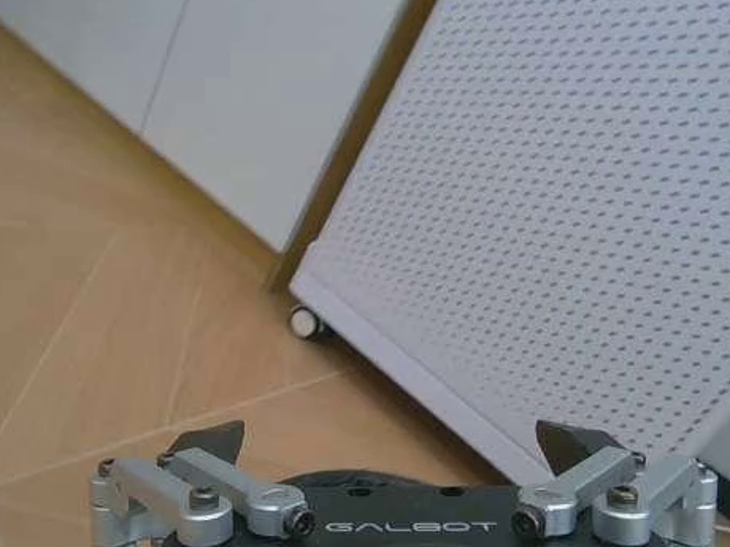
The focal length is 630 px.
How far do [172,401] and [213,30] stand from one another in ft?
2.05

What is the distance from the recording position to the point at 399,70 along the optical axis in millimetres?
847

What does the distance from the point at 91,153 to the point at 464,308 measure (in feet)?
2.76

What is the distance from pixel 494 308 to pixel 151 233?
600mm

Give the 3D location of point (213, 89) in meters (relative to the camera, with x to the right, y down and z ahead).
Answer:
(-0.248, -0.302, 1.021)

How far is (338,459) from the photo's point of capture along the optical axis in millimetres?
740

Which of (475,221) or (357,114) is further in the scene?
(357,114)

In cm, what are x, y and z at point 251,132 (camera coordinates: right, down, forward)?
(-17.8, -22.2, 98.1)

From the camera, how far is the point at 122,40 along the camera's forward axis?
1.14 meters

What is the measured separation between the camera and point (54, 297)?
772mm

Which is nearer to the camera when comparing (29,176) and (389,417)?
(389,417)

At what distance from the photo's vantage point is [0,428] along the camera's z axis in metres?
0.56

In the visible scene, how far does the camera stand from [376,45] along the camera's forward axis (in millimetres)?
849

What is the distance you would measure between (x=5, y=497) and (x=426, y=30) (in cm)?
67.1

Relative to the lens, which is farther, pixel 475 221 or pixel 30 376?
pixel 475 221

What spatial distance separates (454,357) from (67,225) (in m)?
0.61

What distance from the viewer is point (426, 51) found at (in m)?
0.78

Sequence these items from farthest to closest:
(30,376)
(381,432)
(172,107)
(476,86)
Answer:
1. (172,107)
2. (381,432)
3. (476,86)
4. (30,376)

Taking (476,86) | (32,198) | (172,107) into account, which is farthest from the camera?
(172,107)

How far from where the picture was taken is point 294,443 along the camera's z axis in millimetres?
733

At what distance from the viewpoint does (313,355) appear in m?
0.92

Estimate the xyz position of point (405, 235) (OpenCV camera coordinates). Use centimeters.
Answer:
(5.3, -4.9, 80.9)

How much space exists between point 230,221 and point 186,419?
1.681 feet
